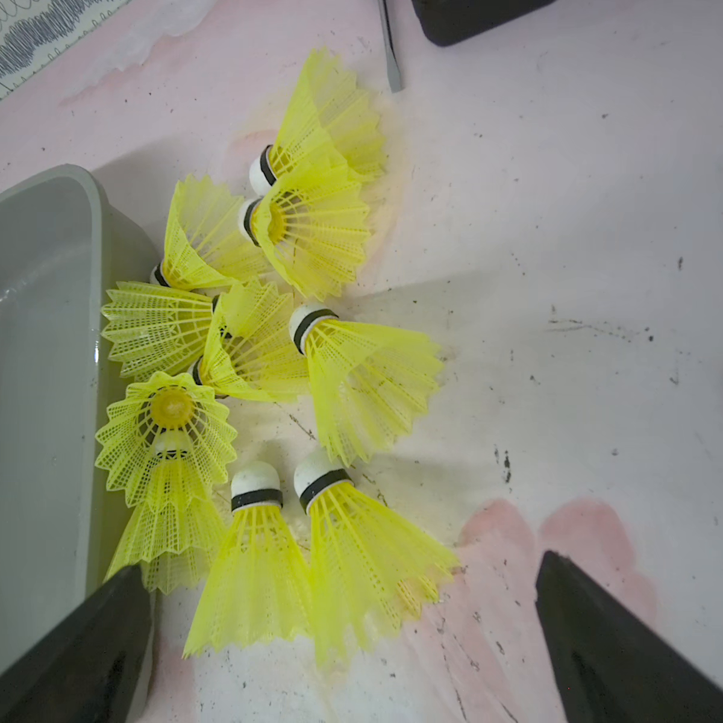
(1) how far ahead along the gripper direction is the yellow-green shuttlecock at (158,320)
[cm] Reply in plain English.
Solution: Only counting the approach direction, the yellow-green shuttlecock at (158,320) is forward of the fingertip plane by 14.5 cm.
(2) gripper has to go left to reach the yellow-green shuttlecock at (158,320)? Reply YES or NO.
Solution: YES
